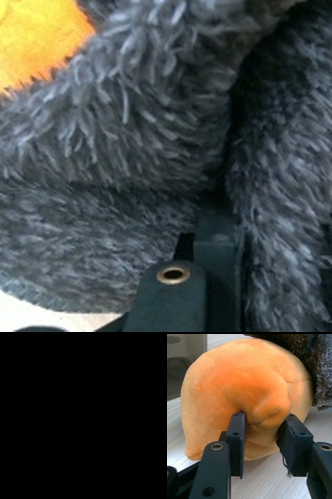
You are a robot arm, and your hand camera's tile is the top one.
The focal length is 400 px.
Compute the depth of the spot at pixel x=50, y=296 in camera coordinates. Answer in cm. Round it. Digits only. 11
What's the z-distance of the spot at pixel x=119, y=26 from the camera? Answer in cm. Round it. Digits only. 7
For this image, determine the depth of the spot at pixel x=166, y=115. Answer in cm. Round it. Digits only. 8
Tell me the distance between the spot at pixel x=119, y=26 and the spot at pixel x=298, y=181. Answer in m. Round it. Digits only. 0.04
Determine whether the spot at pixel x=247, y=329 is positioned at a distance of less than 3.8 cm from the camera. No
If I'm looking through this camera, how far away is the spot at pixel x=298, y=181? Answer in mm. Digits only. 76
